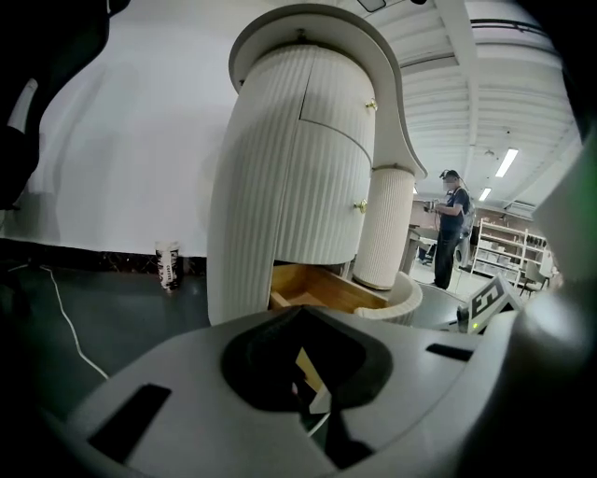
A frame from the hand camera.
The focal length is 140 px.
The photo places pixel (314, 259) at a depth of 226 mm.
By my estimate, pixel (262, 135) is 187 mm from the camera.
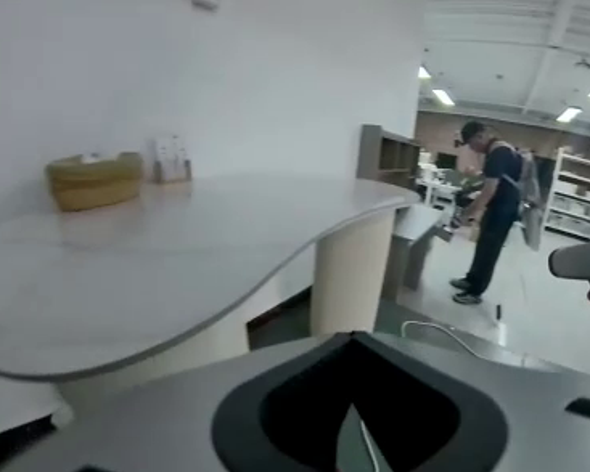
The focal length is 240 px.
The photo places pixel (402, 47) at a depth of 1355 mm.
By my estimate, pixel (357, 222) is 768 mm from the camera.
